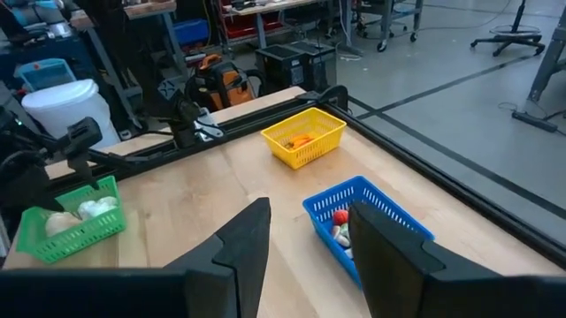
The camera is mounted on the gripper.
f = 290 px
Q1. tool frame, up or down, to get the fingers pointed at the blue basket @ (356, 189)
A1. Move down.

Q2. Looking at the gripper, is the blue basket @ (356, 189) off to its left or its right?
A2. Right, judging by the image.

